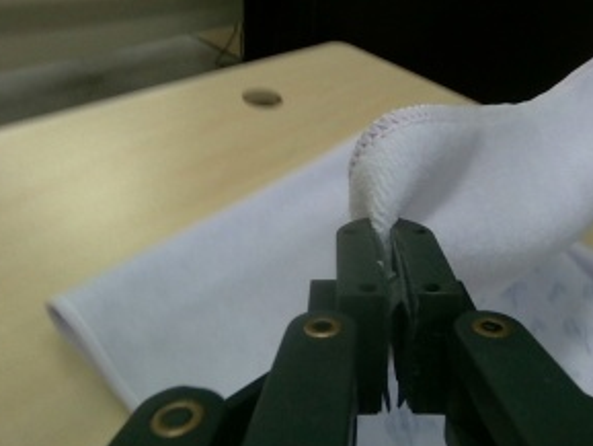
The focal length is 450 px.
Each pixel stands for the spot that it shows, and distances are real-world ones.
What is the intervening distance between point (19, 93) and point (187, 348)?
1838 millimetres

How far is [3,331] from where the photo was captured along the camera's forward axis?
29.2 cm

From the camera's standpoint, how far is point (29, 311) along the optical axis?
30.4 cm

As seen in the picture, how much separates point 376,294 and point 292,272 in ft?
0.883

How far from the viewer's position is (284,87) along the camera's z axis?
23.12 inches

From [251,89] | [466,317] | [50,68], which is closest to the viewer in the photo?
[466,317]

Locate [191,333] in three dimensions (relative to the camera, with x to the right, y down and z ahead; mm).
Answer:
(-68, 73, 301)

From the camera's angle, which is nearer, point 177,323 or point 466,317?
point 466,317

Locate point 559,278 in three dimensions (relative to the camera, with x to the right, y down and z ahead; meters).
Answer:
(0.230, 0.049, 0.368)

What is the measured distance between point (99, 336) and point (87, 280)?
5.1cm

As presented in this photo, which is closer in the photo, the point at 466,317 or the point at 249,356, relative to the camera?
the point at 466,317

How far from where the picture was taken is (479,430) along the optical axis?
0.062 m

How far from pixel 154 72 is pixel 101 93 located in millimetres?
283

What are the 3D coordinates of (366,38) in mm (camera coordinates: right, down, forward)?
(210, -551, 1318)

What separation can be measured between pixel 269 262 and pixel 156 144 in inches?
7.60

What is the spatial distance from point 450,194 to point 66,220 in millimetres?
318

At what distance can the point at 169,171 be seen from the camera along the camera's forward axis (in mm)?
429

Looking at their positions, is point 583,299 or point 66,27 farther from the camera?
point 66,27

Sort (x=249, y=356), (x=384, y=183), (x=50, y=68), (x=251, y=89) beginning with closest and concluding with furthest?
(x=384, y=183), (x=249, y=356), (x=251, y=89), (x=50, y=68)

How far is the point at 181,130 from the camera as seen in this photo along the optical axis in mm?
484

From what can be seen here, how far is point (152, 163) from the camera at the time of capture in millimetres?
436

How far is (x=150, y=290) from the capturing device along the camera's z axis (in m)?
0.324

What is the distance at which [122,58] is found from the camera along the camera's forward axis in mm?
2085
